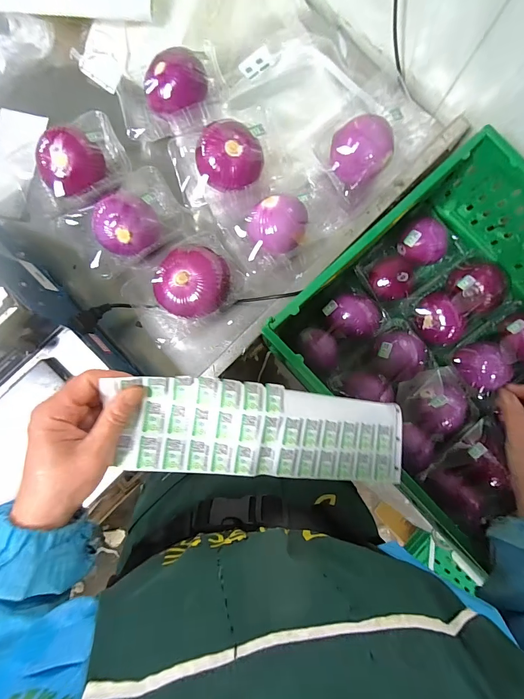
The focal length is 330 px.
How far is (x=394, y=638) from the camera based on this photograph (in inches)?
6.78

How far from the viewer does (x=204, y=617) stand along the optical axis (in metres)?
0.172

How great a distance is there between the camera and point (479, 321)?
0.587 m

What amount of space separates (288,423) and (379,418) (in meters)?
0.099

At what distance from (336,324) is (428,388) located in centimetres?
19.6

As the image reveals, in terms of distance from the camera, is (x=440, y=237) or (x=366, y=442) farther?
(x=440, y=237)

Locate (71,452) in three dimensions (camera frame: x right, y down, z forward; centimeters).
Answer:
(-13.9, 7.5, 24.3)

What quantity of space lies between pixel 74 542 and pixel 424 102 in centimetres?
77.0

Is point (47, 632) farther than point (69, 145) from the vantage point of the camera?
No

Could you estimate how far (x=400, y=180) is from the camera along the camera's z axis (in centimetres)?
52.2

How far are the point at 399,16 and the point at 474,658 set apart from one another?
745 millimetres

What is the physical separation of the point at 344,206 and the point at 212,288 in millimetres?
252

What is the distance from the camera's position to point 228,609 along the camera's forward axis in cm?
17.9

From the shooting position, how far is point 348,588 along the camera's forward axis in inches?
7.77

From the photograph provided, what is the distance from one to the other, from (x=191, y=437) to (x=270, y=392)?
0.078 meters

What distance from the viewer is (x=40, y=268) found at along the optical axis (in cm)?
53.3

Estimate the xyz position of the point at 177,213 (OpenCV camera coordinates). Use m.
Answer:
(-0.141, -0.226, 0.556)

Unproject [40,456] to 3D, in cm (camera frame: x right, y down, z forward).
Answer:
(-16.1, 7.8, 24.2)

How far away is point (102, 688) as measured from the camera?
0.143 meters

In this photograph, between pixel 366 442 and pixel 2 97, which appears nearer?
pixel 366 442

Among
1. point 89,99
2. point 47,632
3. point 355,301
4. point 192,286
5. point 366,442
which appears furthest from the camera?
point 89,99

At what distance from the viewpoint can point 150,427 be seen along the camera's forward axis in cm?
27.6

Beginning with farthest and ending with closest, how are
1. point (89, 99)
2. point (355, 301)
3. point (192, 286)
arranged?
point (89, 99), point (355, 301), point (192, 286)
